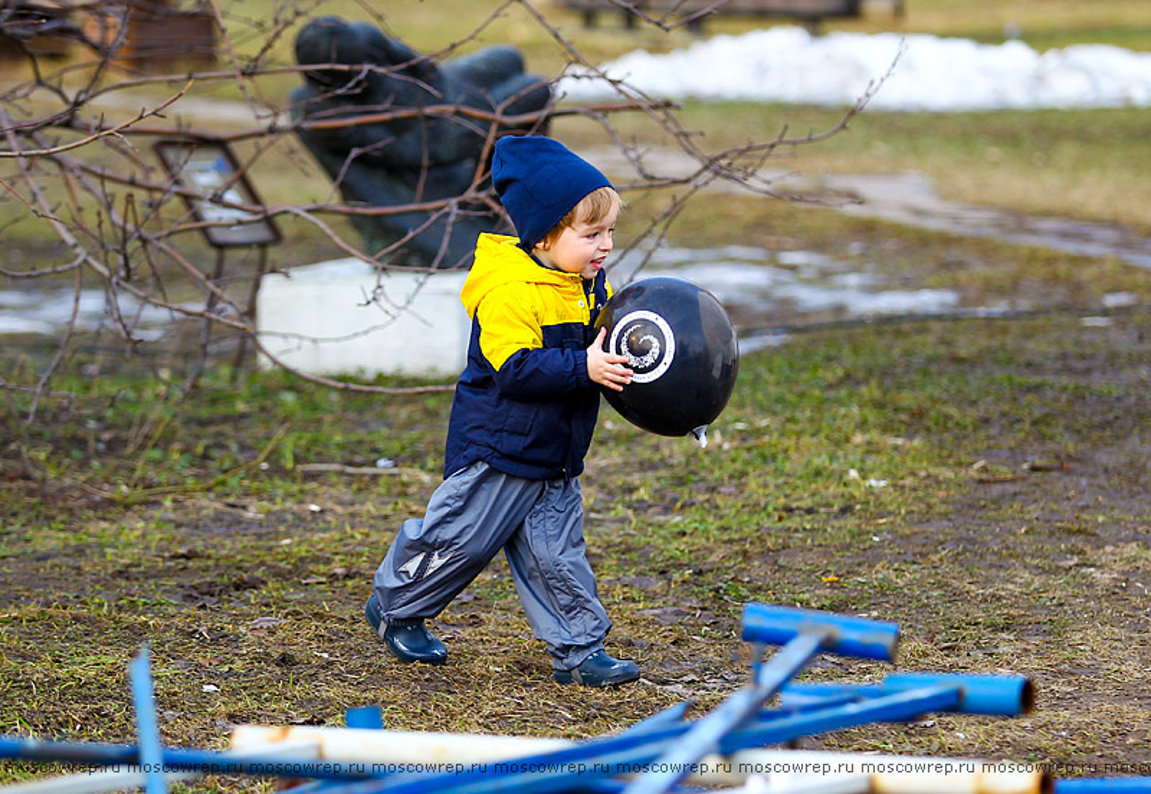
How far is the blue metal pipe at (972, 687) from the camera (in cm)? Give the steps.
Endpoints: (782, 691), (1034, 695)
True size ≈ 39.5 cm
Size in the image = √((1034 - 782)² + (695 - 691)²) = 252 px
Focal length ≈ 2900 px
Depth = focal length · true size / size in the image = 2900 · 39.5 / 252 = 454.6 cm
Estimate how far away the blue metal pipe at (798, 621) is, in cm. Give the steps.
Endpoints: (741, 619), (897, 644)
True size ≈ 25.9 cm
Size in the image = √((897 - 741)² + (644 - 619)²) = 158 px
Depth = focal length · true size / size in the image = 2900 · 25.9 / 158 = 475.4 cm
